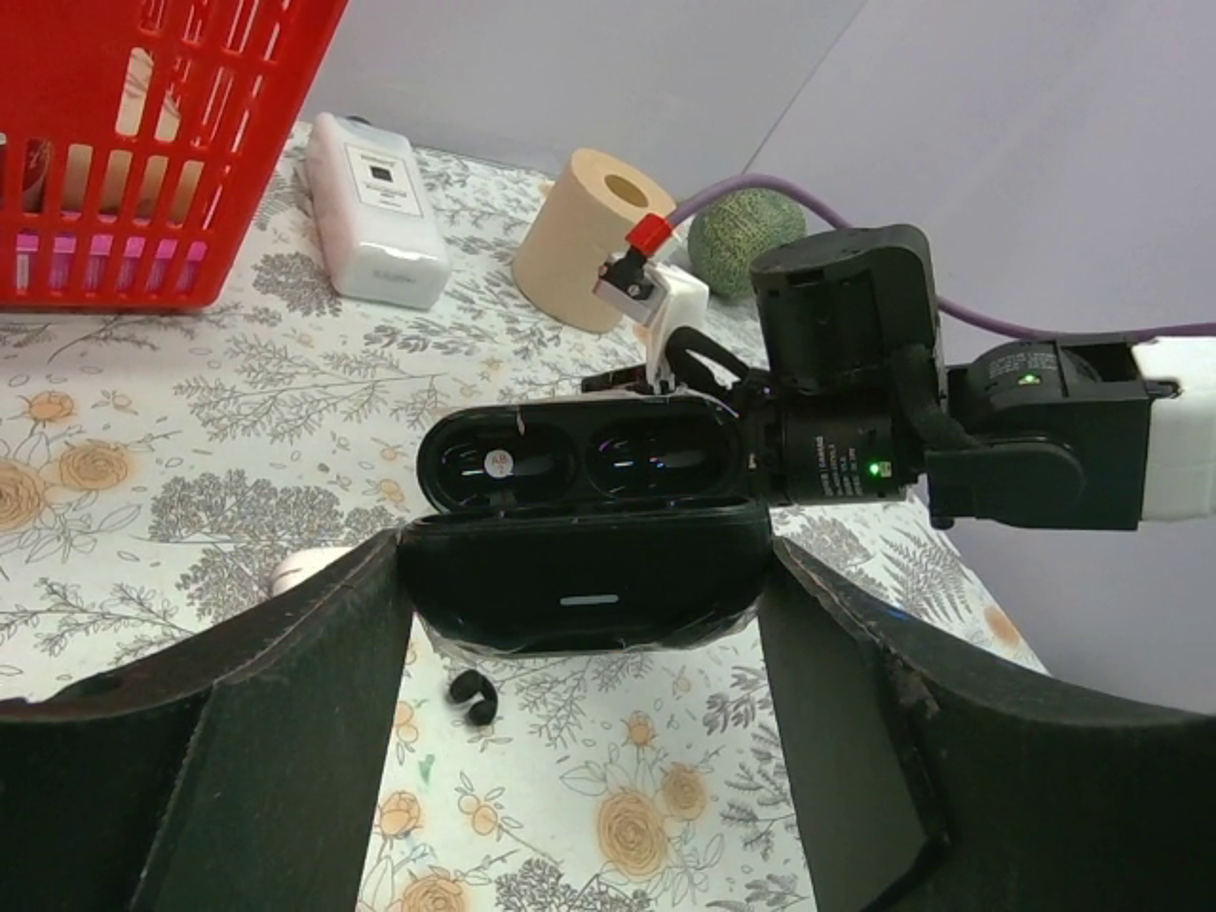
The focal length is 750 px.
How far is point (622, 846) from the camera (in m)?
0.36
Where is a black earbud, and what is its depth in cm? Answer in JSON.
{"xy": [470, 684], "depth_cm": 36.0}
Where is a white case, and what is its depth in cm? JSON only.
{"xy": [382, 238], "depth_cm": 49.3}
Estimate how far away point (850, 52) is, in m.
0.83
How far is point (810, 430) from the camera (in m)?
0.33
